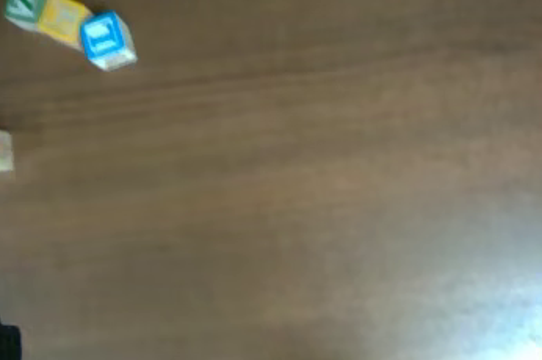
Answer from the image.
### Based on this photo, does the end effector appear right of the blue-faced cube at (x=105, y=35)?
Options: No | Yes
Yes

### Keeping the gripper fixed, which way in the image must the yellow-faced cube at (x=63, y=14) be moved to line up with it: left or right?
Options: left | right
right

